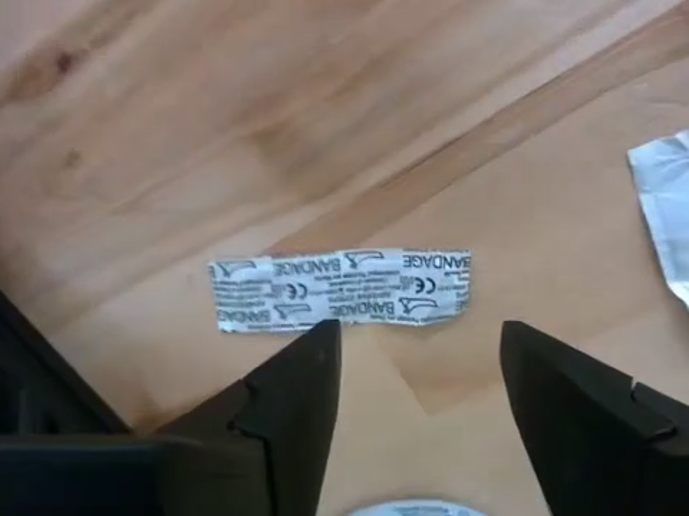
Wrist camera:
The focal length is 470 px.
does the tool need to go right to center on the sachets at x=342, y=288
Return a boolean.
False
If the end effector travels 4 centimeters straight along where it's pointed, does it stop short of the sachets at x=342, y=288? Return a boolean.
True
